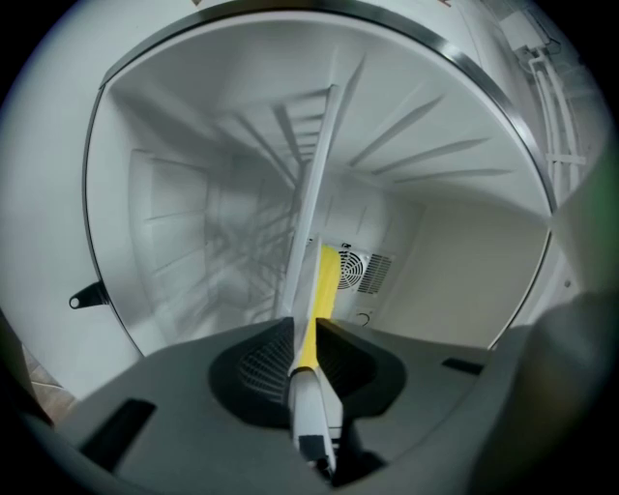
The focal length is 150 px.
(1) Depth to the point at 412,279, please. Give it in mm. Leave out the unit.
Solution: 242
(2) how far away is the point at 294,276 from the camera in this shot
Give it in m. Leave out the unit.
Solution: 0.099
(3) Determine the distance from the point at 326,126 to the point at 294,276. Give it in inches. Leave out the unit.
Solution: 3.6
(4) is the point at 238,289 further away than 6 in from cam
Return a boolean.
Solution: true
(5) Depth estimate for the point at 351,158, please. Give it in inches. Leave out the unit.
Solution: 6.4
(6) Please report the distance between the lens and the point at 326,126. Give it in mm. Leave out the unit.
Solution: 59
